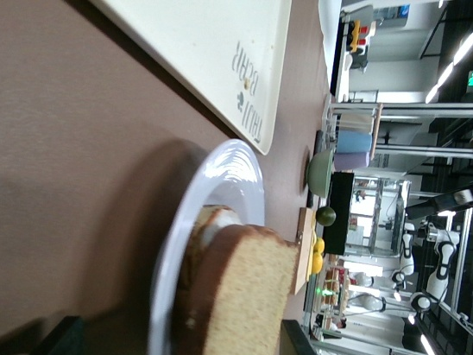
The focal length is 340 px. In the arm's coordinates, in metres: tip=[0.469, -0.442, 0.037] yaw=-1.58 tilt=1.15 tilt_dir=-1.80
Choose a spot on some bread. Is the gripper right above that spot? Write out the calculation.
Bread: pixel (231, 304)
Spot straight below the gripper: (158, 330)
Offset right in the image ≈ 0.045 m
Offset up in the image ≈ -0.006 m, ignoring height (the point only appears above the landing spot because of the viewpoint)
Image right, in the arm's axes = (cos(yaw), sin(yaw)) = (cos(-1.58), sin(-1.58)) = (-0.009, -1.000)
Image up, in the arm's axes = (-sin(yaw), cos(yaw)) = (1.000, -0.009)
Move = offset right · image right + offset up · image up = 0.045 · (-0.009, -1.000) + (-0.006) · (1.000, -0.009) = (-0.006, -0.045) m
Goal = tip + move = (0.469, -0.442) + (-0.006, -0.045) = (0.463, -0.487) m
Distance to move = √((-0.006)² + (-0.045)²) = 0.045 m
Lined up (within 0.02 m)? 0.045 ≥ 0.02, so no
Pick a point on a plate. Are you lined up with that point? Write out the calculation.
Plate: pixel (228, 179)
Spot straight below the gripper: (158, 330)
Offset right in the image ≈ 0.112 m
Offset up in the image ≈ 0.057 m
Image right, in the arm's axes = (cos(yaw), sin(yaw)) = (cos(-1.58), sin(-1.58)) = (-0.009, -1.000)
Image up, in the arm's axes = (-sin(yaw), cos(yaw)) = (1.000, -0.009)
Move = offset right · image right + offset up · image up = 0.112 · (-0.009, -1.000) + 0.057 · (1.000, -0.009) = (0.056, -0.113) m
Goal = tip + move = (0.469, -0.442) + (0.056, -0.113) = (0.525, -0.555) m
Distance to move = √(0.056² + (-0.113)²) = 0.126 m
Lined up (within 0.02 m)? 0.126 ≥ 0.02, so no
